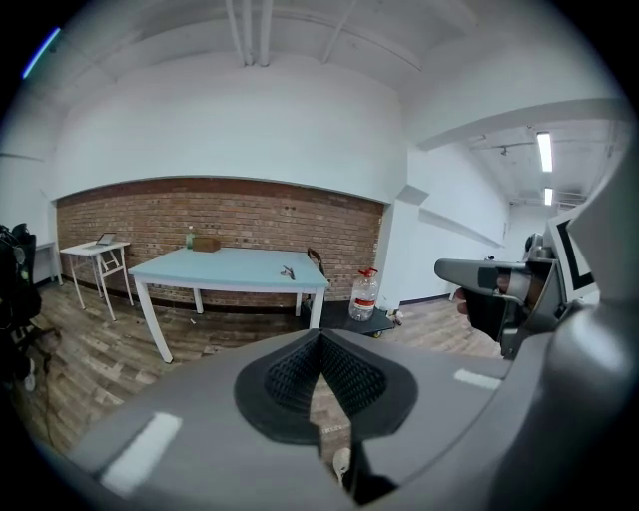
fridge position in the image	Not in this picture
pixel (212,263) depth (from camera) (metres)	0.8
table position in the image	(231,266)
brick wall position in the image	(220,216)
